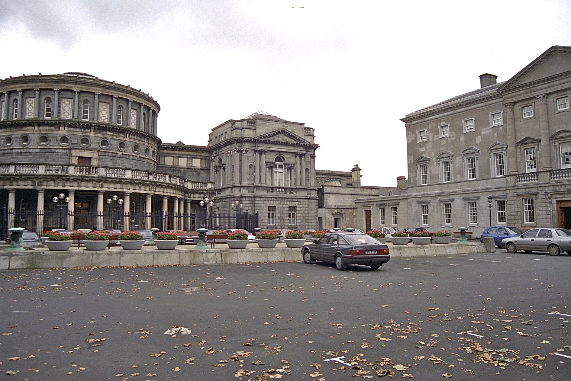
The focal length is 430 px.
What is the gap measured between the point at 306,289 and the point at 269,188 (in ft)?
141

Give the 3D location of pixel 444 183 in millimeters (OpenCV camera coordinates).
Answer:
(16807, -726, 45812)

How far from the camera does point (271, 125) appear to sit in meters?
56.8

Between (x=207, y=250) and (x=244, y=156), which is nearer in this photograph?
(x=207, y=250)

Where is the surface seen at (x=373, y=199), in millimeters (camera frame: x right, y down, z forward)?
(11256, 1119, 55594)

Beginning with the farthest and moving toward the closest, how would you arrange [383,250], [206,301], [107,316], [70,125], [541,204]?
[70,125] → [541,204] → [383,250] → [206,301] → [107,316]

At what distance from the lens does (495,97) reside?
136 ft

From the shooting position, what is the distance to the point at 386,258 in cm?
1794

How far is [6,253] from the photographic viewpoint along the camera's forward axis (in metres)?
17.7

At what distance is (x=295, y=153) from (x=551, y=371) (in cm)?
5267

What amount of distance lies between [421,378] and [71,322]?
674 cm

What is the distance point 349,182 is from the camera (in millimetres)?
76375

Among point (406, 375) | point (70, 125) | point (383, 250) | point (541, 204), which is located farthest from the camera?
point (70, 125)

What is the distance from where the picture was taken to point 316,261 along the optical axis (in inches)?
830

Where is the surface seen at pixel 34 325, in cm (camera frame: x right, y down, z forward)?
(-481, 259, 834)

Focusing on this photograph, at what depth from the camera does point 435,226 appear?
152ft

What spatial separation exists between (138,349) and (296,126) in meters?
53.2

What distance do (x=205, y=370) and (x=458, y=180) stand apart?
43.0 meters

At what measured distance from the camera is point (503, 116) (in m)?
40.9

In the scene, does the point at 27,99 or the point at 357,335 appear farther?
the point at 27,99

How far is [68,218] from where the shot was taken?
1670 inches

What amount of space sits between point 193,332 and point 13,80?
55655 mm

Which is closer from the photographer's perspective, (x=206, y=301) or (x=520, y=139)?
(x=206, y=301)
